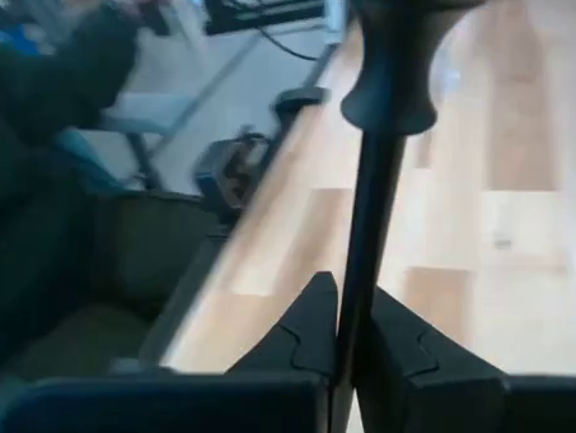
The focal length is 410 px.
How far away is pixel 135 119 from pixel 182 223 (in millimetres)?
207

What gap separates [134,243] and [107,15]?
1.114 feet

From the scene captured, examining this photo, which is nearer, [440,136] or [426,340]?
[426,340]

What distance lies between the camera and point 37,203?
0.55 metres

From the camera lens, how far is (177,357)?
0.871 ft

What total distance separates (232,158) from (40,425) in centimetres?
30.0

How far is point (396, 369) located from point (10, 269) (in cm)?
58.2

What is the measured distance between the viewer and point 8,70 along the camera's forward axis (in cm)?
53.5

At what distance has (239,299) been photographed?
0.932ft

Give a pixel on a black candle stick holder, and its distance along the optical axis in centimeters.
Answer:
[368,205], 6.9 centimeters

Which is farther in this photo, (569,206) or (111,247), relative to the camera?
(111,247)

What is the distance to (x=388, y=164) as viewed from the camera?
65 mm

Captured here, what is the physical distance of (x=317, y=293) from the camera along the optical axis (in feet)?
0.30

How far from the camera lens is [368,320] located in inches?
3.04

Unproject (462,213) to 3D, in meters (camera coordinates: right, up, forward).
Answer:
(0.120, 0.002, 0.280)

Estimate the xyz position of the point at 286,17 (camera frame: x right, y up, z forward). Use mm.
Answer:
(-1, 321, 671)

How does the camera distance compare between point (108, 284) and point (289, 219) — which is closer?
point (289, 219)

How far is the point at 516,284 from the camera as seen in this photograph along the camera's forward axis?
230 mm
